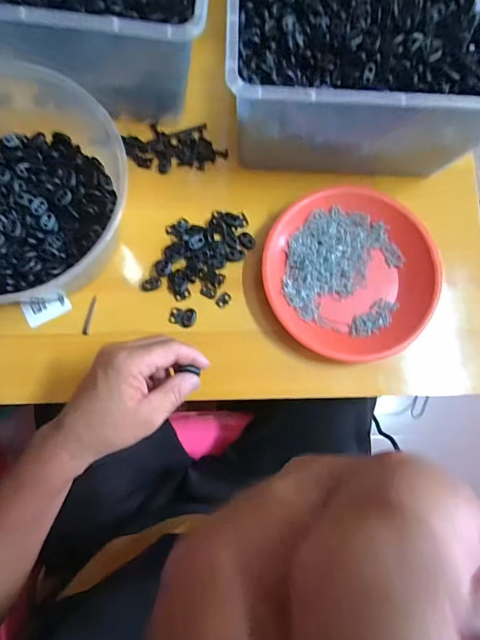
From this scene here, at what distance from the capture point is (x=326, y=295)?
1.456 ft

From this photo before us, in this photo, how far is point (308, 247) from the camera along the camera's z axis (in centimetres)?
44.6

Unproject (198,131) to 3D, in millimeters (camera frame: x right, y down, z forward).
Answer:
(-51, -224, 466)

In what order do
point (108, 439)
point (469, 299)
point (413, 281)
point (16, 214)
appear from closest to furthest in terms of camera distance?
point (108, 439) → point (16, 214) → point (413, 281) → point (469, 299)

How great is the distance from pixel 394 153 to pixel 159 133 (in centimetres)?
27.2

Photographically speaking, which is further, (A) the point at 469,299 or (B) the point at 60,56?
(A) the point at 469,299

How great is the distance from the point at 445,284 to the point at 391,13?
0.324m

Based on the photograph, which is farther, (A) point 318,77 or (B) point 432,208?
(B) point 432,208

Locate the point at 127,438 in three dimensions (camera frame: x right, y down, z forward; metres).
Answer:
(-0.091, 0.095, 0.295)

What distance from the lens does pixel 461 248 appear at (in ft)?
1.647

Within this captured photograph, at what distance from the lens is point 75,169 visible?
416 millimetres

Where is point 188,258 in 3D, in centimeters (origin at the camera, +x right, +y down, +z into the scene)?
(-6.0, -6.8, 43.5)

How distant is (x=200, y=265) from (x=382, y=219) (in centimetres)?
21.5

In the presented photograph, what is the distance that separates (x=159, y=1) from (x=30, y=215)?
0.283m

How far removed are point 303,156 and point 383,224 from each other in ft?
0.403

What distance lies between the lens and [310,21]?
1.561ft

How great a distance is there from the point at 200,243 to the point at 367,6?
340mm

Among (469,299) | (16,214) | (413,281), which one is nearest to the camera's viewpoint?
(16,214)

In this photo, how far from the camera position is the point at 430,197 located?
518 mm

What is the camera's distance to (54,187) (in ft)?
1.337

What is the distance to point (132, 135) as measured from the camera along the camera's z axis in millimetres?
456

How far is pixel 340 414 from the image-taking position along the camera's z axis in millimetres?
467

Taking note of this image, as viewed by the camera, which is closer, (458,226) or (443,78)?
(443,78)
